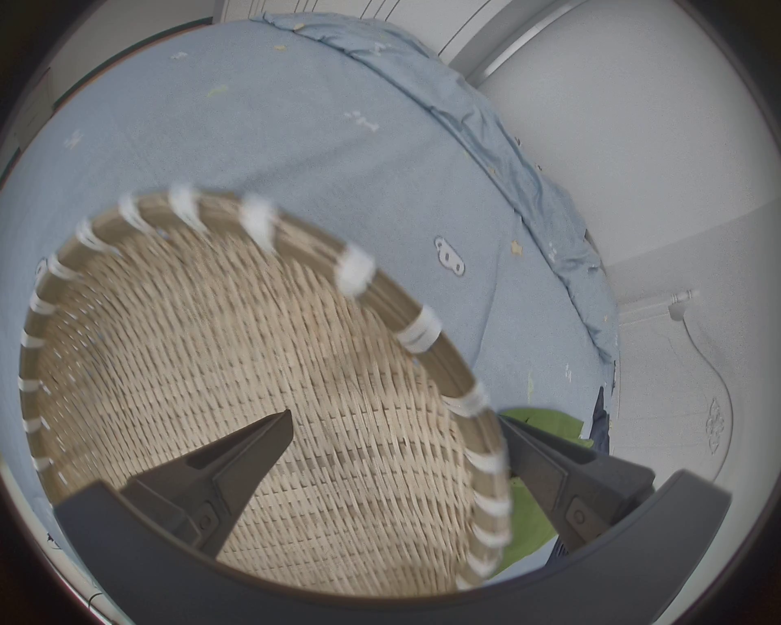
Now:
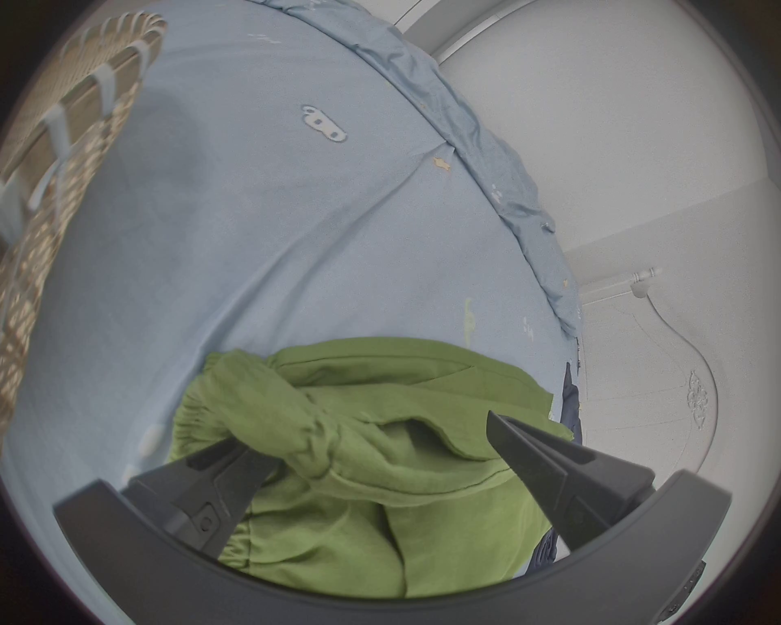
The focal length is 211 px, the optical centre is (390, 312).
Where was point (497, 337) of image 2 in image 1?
[546, 390]
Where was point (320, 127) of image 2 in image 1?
[449, 263]
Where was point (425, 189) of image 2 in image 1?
[509, 289]
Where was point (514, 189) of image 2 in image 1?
[568, 244]
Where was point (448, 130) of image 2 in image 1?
[515, 196]
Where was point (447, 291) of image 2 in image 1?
[520, 371]
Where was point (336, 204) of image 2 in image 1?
[470, 339]
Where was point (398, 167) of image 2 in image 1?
[494, 277]
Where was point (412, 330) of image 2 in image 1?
[503, 404]
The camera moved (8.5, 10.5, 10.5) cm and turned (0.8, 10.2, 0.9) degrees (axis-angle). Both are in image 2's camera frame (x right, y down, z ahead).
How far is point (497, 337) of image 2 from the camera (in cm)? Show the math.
Match in image 1: (546, 390)
Lens distortion: too large to triangulate
Estimated depth ≈ 23.8 cm
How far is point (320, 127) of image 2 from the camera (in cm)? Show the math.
Match in image 1: (449, 263)
Lens distortion: too large to triangulate
Estimated depth ≈ 13.9 cm
